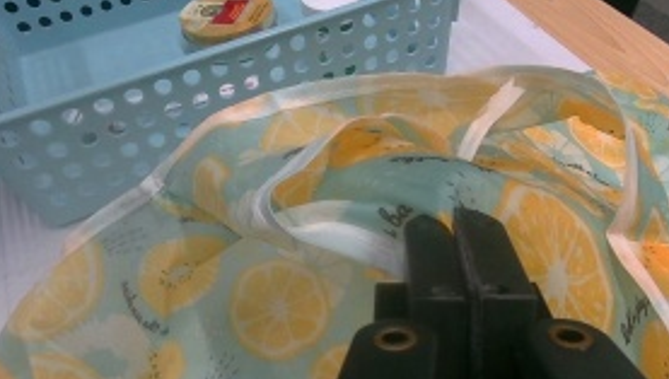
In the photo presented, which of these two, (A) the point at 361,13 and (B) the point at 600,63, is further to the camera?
(B) the point at 600,63

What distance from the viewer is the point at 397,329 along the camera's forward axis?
7.2 centimetres

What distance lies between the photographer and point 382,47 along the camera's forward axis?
324 mm

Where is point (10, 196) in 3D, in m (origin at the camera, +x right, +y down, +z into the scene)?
(-0.193, 0.005, 0.342)

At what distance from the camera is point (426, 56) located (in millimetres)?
348

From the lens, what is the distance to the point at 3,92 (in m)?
0.369

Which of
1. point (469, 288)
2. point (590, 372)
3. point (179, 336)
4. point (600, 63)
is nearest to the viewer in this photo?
point (590, 372)

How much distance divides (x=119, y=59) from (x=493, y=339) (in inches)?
16.35

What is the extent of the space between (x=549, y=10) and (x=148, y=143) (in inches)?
13.91

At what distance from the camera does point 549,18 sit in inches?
17.55

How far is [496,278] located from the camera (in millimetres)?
79

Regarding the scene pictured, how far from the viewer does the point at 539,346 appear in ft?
0.215

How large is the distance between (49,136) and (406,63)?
205 millimetres

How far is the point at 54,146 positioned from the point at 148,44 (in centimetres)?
18.1

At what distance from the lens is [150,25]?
453 millimetres

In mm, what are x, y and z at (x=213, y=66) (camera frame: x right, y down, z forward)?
(-62, -64, 289)

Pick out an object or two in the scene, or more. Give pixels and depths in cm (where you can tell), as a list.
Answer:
- bag [291,298]
- flat round tin [225,15]: 40.7 cm
- light blue plastic basket [47,126]: 27.1 cm

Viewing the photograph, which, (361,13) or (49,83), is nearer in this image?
(361,13)
